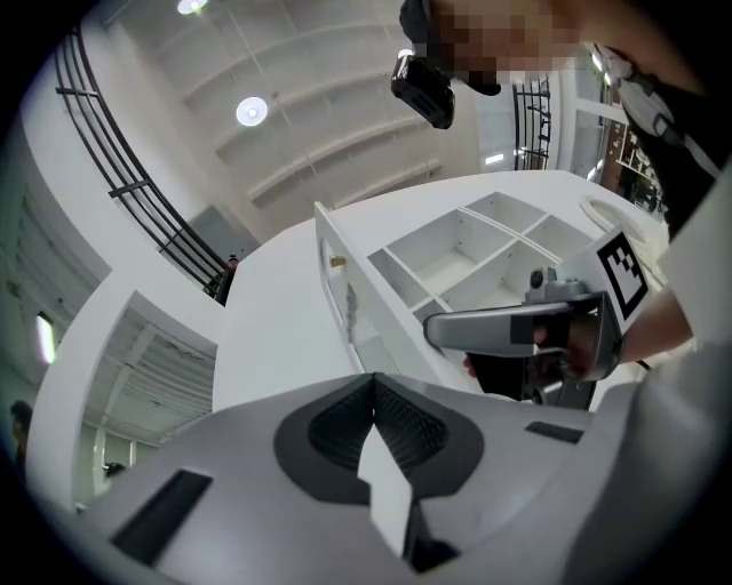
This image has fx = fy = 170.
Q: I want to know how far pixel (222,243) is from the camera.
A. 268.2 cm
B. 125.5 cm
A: A
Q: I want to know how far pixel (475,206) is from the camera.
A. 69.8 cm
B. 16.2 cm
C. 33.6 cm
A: A
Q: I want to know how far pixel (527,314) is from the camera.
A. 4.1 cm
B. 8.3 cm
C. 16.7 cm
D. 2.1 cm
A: B
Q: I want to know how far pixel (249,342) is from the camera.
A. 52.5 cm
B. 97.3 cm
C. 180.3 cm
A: B
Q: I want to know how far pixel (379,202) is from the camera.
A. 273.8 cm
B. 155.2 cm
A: B
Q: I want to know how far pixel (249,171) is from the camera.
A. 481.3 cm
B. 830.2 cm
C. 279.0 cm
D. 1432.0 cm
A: C
